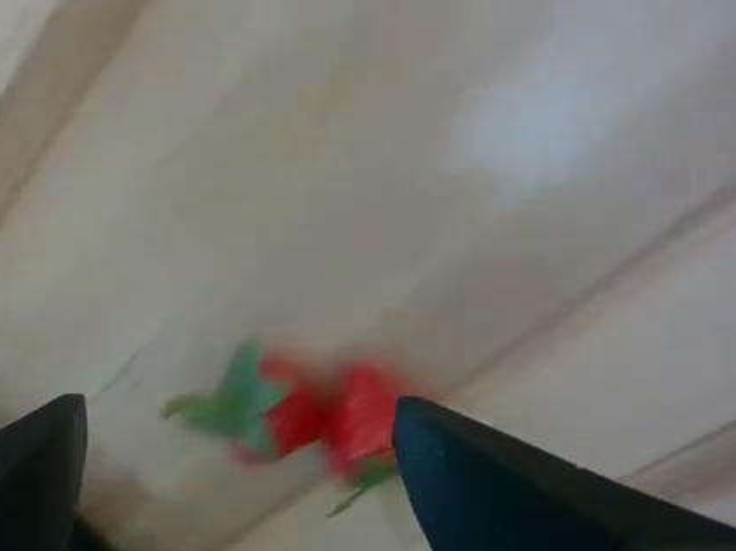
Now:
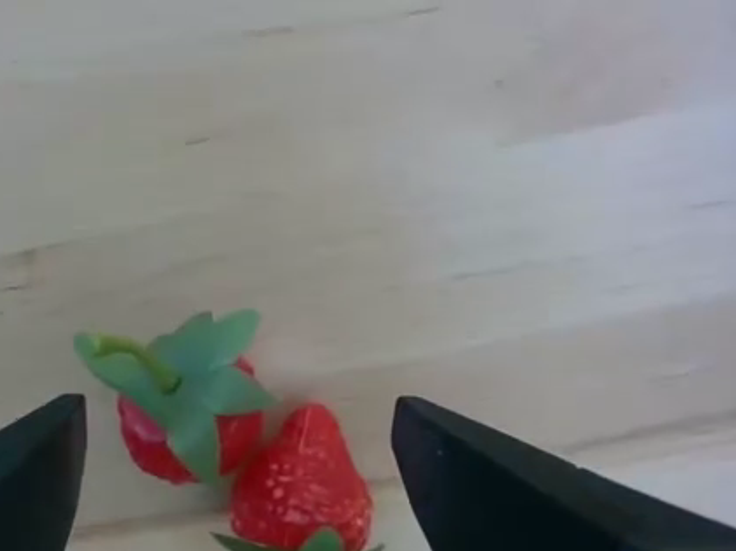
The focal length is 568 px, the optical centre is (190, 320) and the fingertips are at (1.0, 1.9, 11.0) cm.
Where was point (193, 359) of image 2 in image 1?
[236, 381]
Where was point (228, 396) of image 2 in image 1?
[265, 394]
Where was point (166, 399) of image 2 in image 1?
[231, 418]
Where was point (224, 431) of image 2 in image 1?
[277, 418]
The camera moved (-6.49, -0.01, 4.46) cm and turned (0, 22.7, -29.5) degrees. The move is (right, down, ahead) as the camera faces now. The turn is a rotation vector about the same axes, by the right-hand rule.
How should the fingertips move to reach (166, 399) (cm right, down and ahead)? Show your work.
Match in image 1: (231, 418)
Lens distortion: small
Corrected for the turn = (231, 418) rotated by (0, -22.7, 29.5) degrees = (-50, 373)
Disparity in x = -50 - 166 = -216 px
Pixels from centre = -50 - 190 = -240 px
Depth = (focal length × move right - pixels from centre × move ahead) / disparity = (568 × (-6.49) - (-240) × 4.46) / (-216) = (-3686.32 - (-1070.4)) / (-216) = -2615.92 / (-216) = 12.1 cm
Right of the camera = (x - centre x) × depth / focal length = (166 - 190) × 12.1 / 568 = -0.5 cm
Down from the camera = (y - centre y) × depth / focal length = (399 - 320) × 12.1 / 568 = 1.7 cm
From the fingertips = (right, down, depth) - fingertips = (-0.5, 1.7, 12.1) - (1.0, 1.9, 11.0) = (-1.5, -0.2, 1.1) cm
Between the fingers? maybe
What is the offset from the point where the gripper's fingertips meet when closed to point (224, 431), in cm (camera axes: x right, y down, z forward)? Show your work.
Match in image 1: (277, 418)
Lens distortion: small
Corrected for the turn = (277, 418) rotated by (0, -22.7, 29.5) degrees = (-4, 394)
Disparity in x = -4 - 224 = -228 px
Pixels from centre = -4 - 190 = -194 px
Depth = (focal length × move right - pixels from centre × move ahead) / disparity = (568 × (-6.49) - (-194) × 4.46) / (-228) = (-3686.32 - (-865.24)) / (-228) = -2821.08 / (-228) = 12.4 cm
Right of the camera = (x - centre x) × depth / focal length = (224 - 190) × 12.4 / 568 = 0.7 cm
Down from the camera = (y - centre y) × depth / focal length = (431 - 320) × 12.4 / 568 = 2.4 cm
From the fingertips = (right, down, depth) - fingertips = (0.7, 2.4, 12.4) - (1.0, 1.9, 11.0) = (-0.3, 0.5, 1.4) cm
Between the fingers? maybe
